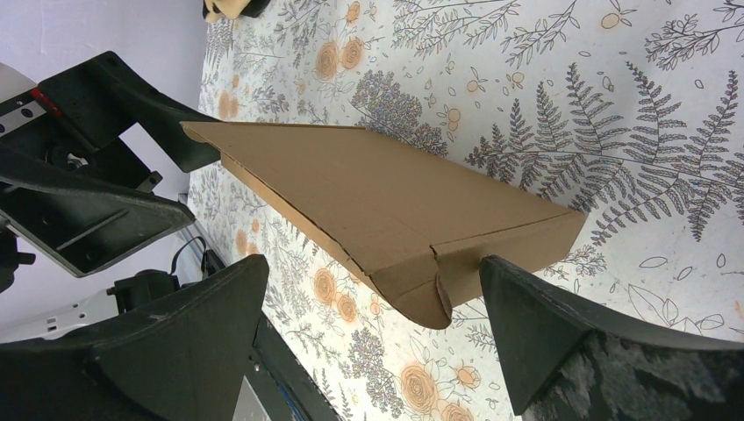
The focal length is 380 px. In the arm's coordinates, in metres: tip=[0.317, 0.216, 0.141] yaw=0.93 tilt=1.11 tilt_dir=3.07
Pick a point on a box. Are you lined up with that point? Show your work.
Box: at (404, 214)
Spot straight below the gripper: (532, 240)
Gap right in the image ≈ 0.000 m
Gap up in the image ≈ 0.018 m
Image right, in the arm's axes = (cos(yaw), sin(yaw)) = (cos(0.93), sin(0.93)) = (0.598, 0.802)
Image up, in the arm's axes = (-sin(yaw), cos(yaw)) = (-0.802, 0.598)
Move = gap right × image right + gap up × image up = 0.000 × (0.598, 0.802) + 0.018 × (-0.802, 0.598) = (-0.014, 0.011) m
Target = tip + move = (0.317, 0.216) + (-0.014, 0.011) = (0.303, 0.227) m
Distance to move = √((-0.014)² + 0.011²) = 0.018 m
Lined up (within 0.02 m)? 0.018 < 0.02, so yes
